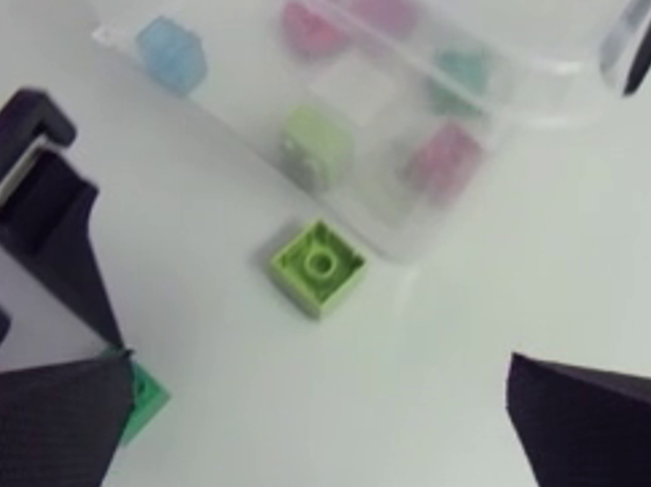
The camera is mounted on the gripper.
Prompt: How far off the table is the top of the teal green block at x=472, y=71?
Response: Around 17.2 centimetres.

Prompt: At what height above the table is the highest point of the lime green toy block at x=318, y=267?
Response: Around 2.3 centimetres.

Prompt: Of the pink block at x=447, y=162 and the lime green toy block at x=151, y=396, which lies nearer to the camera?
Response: The pink block.

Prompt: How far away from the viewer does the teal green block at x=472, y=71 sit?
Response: Around 13.4 centimetres.

